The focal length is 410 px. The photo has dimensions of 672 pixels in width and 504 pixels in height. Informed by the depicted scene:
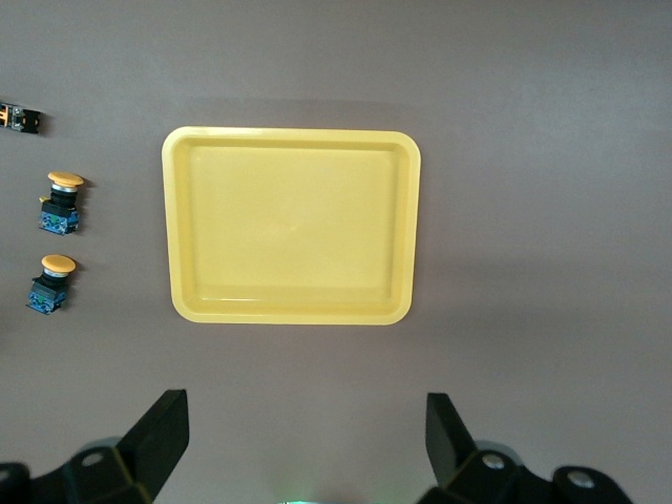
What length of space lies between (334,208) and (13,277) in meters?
0.474

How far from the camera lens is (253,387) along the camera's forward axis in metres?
0.624

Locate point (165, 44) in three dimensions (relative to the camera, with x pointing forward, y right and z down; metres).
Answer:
(0.516, -0.222, -0.268)

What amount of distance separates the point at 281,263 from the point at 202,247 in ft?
0.375

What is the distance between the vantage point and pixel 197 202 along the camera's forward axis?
55.8cm

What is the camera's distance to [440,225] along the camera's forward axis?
1.883ft

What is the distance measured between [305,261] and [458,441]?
0.474 meters

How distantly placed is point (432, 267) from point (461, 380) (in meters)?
0.190

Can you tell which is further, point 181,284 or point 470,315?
point 470,315

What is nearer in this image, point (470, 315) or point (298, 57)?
point (298, 57)

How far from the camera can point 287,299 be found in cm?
59.0

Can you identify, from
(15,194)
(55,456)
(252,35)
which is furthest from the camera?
(55,456)

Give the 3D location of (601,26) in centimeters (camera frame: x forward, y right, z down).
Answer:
(52.2, 34.0, -29.4)

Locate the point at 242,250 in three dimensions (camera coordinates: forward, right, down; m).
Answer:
(0.575, -0.137, -0.005)

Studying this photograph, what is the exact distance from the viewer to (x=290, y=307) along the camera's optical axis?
58.6 centimetres

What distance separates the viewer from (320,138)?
521 millimetres

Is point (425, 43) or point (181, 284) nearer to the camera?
point (425, 43)

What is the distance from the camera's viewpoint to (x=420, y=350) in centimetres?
61.5

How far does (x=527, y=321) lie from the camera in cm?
60.9

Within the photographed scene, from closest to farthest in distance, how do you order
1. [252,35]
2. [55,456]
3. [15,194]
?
[252,35], [15,194], [55,456]

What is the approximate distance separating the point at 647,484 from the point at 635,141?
56.5 centimetres

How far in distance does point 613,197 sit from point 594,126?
0.345ft

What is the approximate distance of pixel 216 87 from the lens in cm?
52.9
